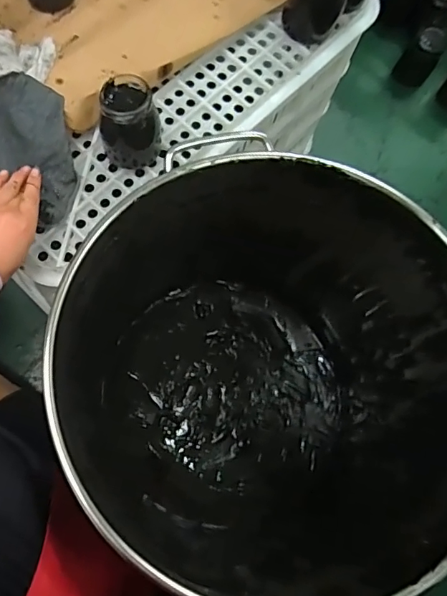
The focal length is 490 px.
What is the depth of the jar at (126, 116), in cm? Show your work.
Opposite edges: (123, 74), (135, 169)
Real span ≈ 10.6 cm
Span in the image = √((135 − 123)² + (169 − 74)²) = 96 px
Distance = focal length × real span / span in the image = 490 × 10.6 / 96 = 54.1 cm
